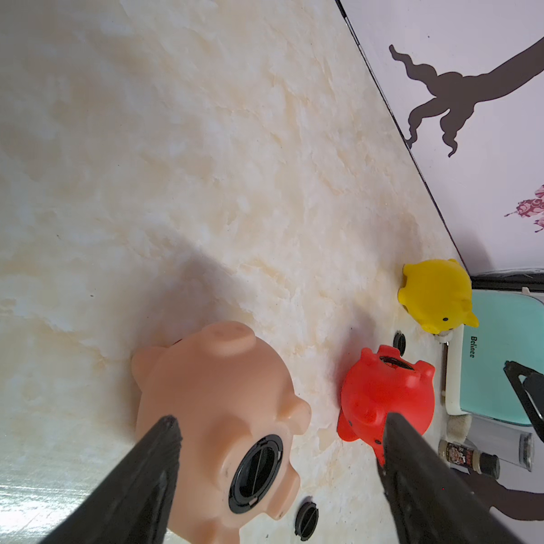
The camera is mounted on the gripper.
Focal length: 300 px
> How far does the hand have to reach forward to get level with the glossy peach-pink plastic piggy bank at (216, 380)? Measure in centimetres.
That'd be 6.2 centimetres.
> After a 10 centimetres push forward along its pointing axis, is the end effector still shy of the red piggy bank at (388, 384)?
Yes.
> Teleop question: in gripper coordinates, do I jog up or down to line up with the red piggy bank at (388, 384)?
To aim directly at the red piggy bank at (388, 384), the end effector must shift, in its own frame, down.
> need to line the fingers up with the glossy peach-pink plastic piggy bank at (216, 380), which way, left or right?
The glossy peach-pink plastic piggy bank at (216, 380)? left.
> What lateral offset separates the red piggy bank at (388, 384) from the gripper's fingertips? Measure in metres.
About 0.131 metres to the right, I think.
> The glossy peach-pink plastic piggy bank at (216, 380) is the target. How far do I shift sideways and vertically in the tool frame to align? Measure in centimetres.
Move the gripper 3.5 centimetres to the left and 4.5 centimetres down.
